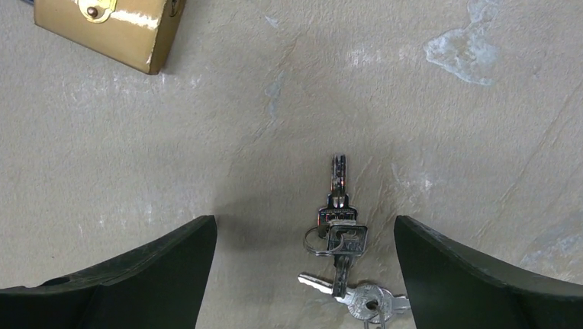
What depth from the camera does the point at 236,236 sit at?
0.524ft

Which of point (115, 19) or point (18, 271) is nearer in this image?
point (115, 19)

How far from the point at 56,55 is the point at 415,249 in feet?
0.538

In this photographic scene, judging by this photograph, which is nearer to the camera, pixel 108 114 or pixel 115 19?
pixel 115 19

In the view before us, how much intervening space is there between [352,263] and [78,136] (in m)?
0.139

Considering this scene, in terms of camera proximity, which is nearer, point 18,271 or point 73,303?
point 73,303

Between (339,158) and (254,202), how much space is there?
1.75 inches

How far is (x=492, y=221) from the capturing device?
152mm

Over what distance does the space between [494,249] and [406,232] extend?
62mm

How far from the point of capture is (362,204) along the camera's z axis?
153 millimetres

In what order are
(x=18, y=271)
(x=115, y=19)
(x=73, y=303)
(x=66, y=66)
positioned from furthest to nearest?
(x=18, y=271)
(x=66, y=66)
(x=115, y=19)
(x=73, y=303)

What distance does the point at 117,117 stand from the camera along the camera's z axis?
148 mm

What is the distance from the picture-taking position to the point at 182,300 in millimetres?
110

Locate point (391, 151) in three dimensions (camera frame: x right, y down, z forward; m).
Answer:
(0.045, -0.006, 0.146)

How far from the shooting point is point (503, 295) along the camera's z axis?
0.064m

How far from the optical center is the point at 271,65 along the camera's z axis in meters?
0.139

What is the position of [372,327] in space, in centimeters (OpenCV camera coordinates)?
(4.2, 8.5, 17.0)

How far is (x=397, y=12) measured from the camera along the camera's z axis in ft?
0.432

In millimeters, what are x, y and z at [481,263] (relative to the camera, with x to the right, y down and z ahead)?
(53, 28, 88)

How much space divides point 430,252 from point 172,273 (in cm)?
8.1

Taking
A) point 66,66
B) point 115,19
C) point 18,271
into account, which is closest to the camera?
point 115,19

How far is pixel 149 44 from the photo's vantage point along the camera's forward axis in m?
0.125
